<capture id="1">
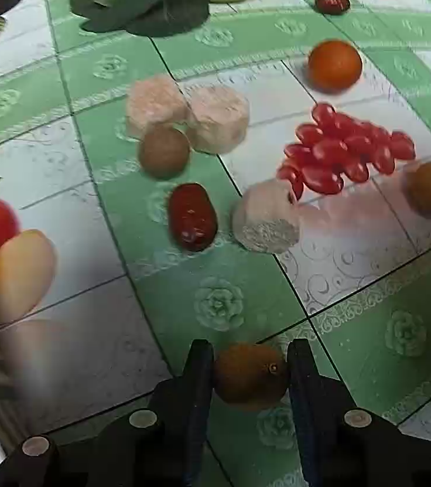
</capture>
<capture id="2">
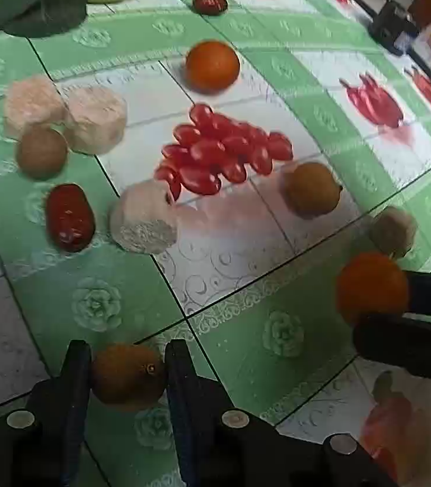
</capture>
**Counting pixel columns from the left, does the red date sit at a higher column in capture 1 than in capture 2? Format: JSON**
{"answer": "yes"}

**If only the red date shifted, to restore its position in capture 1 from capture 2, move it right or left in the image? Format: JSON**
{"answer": "right"}

